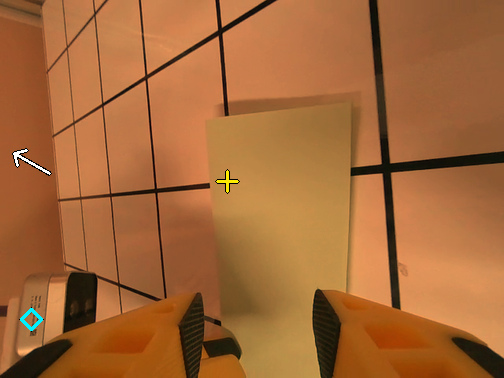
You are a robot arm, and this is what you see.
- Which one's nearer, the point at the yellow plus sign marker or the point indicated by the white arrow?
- the point at the yellow plus sign marker
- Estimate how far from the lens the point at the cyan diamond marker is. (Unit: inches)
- 6.6 in
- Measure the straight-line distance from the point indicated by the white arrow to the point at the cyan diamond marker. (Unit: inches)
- 16.6 in
